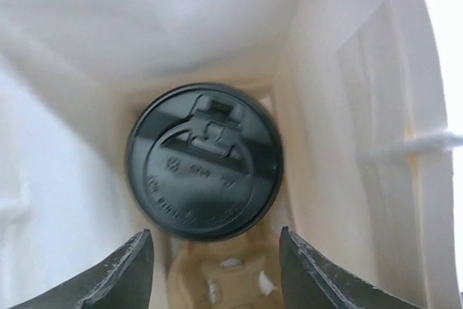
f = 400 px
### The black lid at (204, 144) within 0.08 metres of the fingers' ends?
yes

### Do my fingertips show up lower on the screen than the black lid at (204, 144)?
yes

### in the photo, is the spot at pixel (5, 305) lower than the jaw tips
yes

